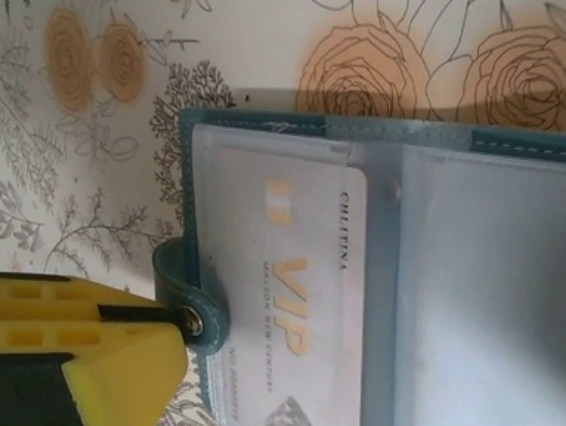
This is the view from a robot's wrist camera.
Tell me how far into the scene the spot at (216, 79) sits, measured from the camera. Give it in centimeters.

17.4 cm

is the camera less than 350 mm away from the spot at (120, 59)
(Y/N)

Y

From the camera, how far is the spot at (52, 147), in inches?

10.4 in

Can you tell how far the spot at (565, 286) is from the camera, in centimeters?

9.8 cm

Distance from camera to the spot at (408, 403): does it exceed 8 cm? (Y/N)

Y

